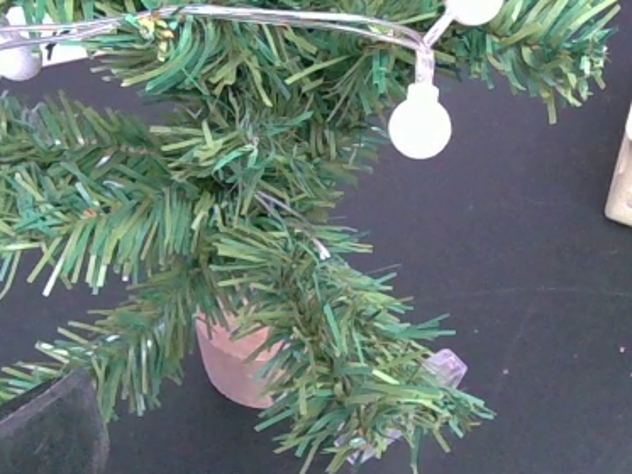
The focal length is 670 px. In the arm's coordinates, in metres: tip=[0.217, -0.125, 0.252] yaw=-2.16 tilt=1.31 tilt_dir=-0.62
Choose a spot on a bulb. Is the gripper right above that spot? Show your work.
Bulb: at (419, 126)
Spot straight below the gripper: below the image
Gap right in the image ≈ 0.003 m
Gap up in the image ≈ 0.086 m
Image right, in the arm's axes = (cos(yaw), sin(yaw)) = (cos(-2.16), sin(-2.16)) = (-0.556, -0.831)
Image up, in the arm's axes = (-sin(yaw), cos(yaw)) = (0.831, -0.556)
Move = gap right · image right + gap up · image up = 0.003 · (-0.556, -0.831) + 0.086 · (0.831, -0.556) = (0.070, -0.050) m
New position = tip + move = (0.217, -0.125) + (0.070, -0.050) = (0.287, -0.175) m
Distance to move = √(0.070² + (-0.050)²) = 0.086 m
Lined up (within 0.02 m)? 0.086 ≥ 0.02, so no
